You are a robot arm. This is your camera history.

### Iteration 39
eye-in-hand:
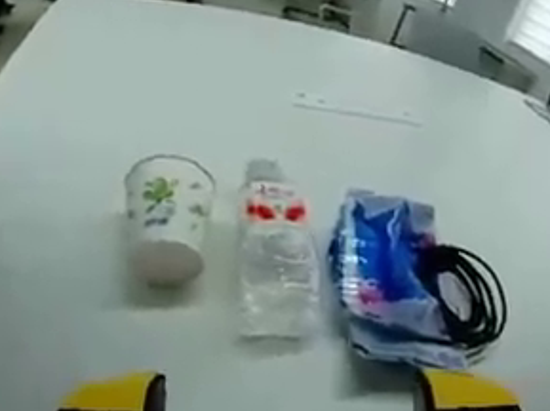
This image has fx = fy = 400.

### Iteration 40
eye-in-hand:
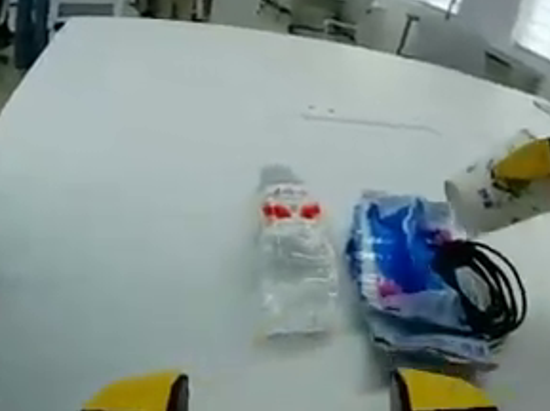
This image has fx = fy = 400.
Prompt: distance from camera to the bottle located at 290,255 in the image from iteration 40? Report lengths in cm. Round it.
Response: 30 centimetres.

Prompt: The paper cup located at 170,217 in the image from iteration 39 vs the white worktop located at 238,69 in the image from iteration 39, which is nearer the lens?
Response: The paper cup.

